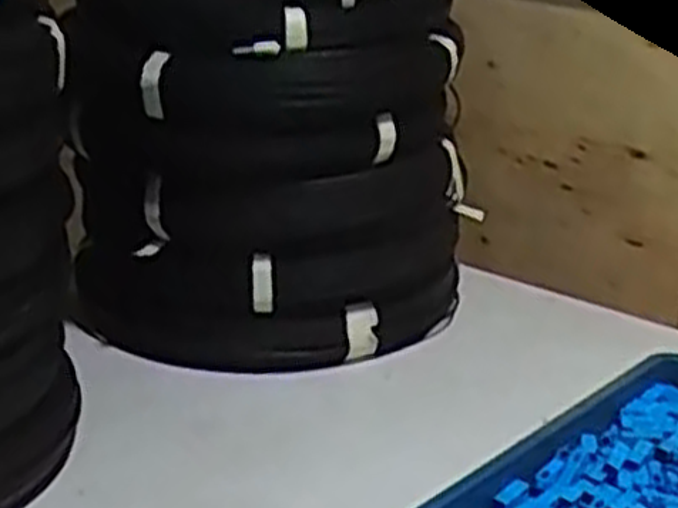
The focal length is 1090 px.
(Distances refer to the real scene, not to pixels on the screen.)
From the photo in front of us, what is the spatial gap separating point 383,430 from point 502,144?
41.6cm

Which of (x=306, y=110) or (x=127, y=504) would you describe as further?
(x=306, y=110)

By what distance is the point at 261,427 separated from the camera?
72.1 cm

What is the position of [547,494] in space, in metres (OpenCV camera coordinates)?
(0.117, 0.135, 0.609)

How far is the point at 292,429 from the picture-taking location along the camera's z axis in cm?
72.0

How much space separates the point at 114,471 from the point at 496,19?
58.0 centimetres

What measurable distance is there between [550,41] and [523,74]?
0.04 meters

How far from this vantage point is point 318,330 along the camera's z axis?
2.557 feet

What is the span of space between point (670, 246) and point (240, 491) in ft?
1.66

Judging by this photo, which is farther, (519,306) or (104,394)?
(519,306)

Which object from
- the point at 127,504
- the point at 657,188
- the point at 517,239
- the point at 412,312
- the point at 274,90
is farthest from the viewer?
the point at 517,239

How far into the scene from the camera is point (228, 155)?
0.74 m

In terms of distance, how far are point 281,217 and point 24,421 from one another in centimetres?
23.4

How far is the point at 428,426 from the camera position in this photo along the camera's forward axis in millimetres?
746

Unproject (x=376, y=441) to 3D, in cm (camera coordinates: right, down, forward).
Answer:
(2.5, 12.4, 71.5)

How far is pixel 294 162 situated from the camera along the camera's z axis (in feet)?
2.45

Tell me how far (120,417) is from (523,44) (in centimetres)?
53.4

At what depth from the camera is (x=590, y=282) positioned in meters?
1.03

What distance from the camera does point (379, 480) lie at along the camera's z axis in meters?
0.68

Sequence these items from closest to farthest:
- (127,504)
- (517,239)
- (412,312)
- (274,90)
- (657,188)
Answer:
(127,504) < (274,90) < (412,312) < (657,188) < (517,239)

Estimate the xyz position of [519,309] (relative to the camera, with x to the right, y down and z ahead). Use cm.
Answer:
(14.7, 4.6, 89.6)

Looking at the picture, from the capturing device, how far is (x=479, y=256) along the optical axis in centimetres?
111.1

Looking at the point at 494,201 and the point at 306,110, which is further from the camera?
the point at 494,201
